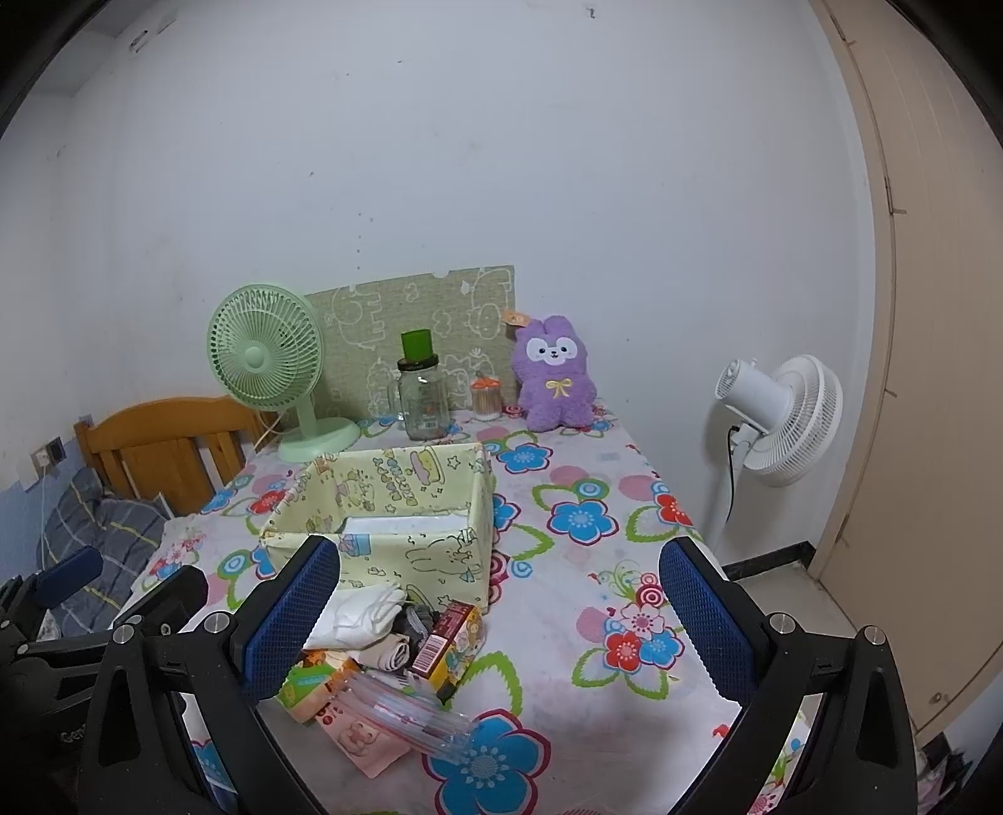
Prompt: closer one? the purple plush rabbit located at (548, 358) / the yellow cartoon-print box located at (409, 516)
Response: Pretty sure it's the yellow cartoon-print box.

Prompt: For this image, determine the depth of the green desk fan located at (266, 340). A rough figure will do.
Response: It's about 50 centimeters away.

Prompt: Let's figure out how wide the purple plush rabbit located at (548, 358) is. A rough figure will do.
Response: Just about 12 centimeters.

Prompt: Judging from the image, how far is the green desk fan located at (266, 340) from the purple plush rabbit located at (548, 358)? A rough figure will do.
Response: ~46 centimeters

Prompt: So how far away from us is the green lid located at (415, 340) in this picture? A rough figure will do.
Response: Depth: 61 centimeters.

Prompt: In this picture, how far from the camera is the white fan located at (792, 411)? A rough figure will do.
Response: I'd estimate 59 centimeters.

